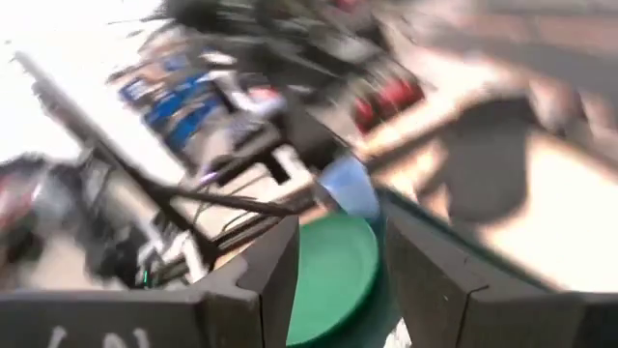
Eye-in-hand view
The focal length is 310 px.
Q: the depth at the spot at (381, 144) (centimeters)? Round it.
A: 73 centimetres
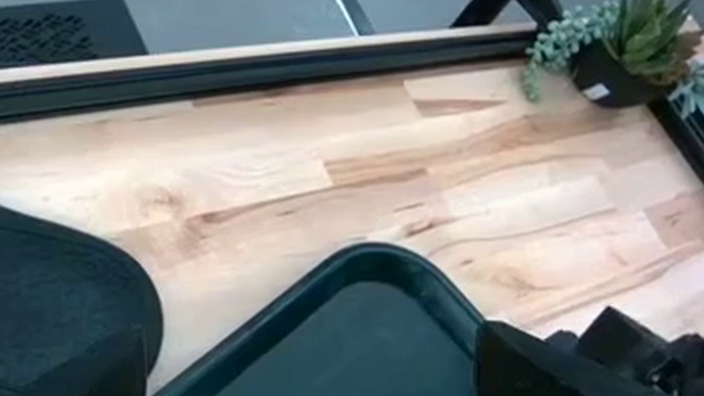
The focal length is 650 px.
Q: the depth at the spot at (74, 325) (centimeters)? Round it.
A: 36 centimetres
